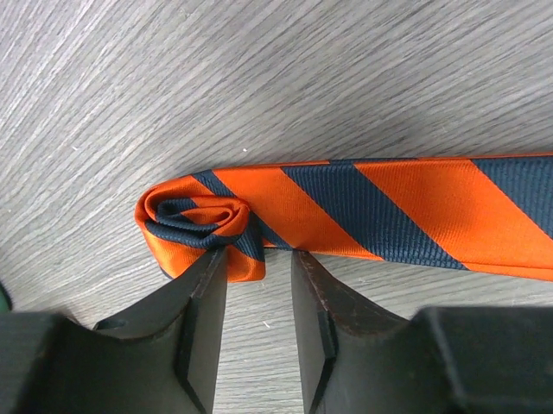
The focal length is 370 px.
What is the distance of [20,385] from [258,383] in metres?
0.19

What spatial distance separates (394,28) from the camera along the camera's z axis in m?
0.11

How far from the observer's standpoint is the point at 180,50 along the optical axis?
0.14m

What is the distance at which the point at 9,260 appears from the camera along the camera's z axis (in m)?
0.26

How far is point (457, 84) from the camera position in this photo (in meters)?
0.10

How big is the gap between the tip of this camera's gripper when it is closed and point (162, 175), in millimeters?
57

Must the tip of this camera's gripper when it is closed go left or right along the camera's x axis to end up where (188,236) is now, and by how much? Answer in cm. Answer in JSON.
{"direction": "left", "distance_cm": 2.5}

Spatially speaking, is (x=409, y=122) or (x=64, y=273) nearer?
(x=409, y=122)

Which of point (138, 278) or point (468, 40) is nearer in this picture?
point (468, 40)

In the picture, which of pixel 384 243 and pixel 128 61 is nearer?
pixel 384 243

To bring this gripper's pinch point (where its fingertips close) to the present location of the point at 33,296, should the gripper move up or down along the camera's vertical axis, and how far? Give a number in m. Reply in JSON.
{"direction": "down", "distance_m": 0.048}

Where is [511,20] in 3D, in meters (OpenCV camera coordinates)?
(0.059, -0.047, 0.095)

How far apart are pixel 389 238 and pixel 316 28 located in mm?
70

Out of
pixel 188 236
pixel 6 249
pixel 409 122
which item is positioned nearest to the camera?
pixel 409 122

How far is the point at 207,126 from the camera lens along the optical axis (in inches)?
5.69

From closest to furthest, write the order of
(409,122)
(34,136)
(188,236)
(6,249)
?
(409,122), (188,236), (34,136), (6,249)

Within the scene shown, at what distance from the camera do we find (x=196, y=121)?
0.15m

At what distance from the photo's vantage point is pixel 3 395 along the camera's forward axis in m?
0.03

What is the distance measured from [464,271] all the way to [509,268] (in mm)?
16

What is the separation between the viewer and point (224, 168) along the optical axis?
142 mm

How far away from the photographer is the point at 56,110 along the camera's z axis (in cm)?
17.6

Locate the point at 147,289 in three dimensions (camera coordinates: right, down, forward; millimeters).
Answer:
(-72, 46, 206)

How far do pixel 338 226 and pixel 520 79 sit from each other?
66 millimetres

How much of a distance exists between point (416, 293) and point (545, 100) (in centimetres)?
7.4

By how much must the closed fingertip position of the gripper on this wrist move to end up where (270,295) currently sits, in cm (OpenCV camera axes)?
(0.5, 2.1, 2.0)

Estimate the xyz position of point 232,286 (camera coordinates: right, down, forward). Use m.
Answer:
(-0.021, 0.038, 0.177)

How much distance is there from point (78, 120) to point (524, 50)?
0.17m
